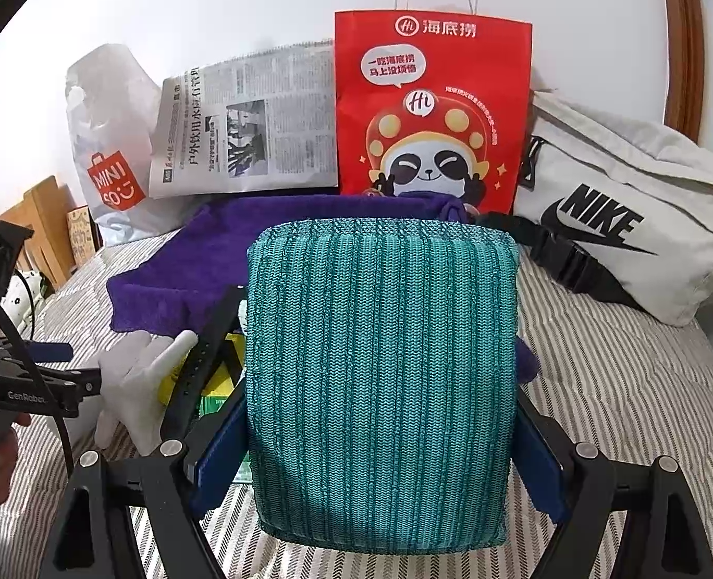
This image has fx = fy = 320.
Query: Which of the two, pixel (420, 330) or pixel (283, 88), is further from the camera?
Result: pixel (283, 88)
Query: Tell me: pixel (349, 222) or pixel (589, 427), which is nearer the camera?
Result: pixel (349, 222)
Query: Between pixel (283, 88) and pixel (114, 325), what's the distance? (Unit: cm)
Result: ~33.9 cm
Query: pixel (562, 95) further than 20 cm from cam
(yes/no)
Result: yes
